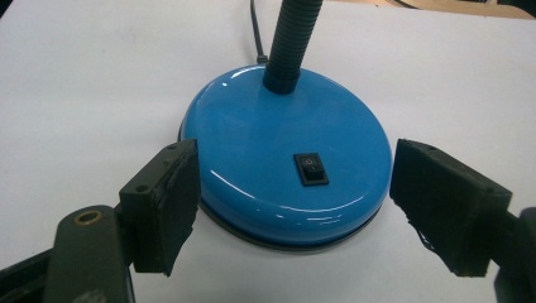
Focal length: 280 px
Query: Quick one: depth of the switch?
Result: 155 millimeters
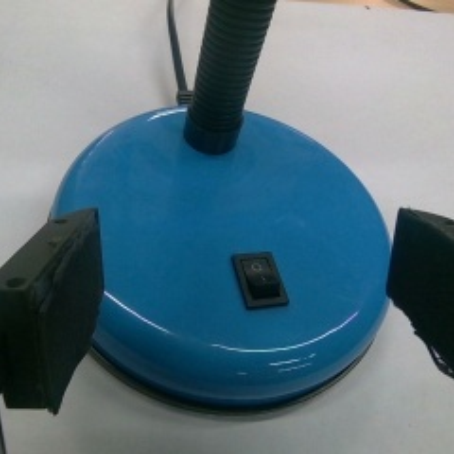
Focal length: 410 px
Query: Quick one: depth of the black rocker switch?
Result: 142 millimeters
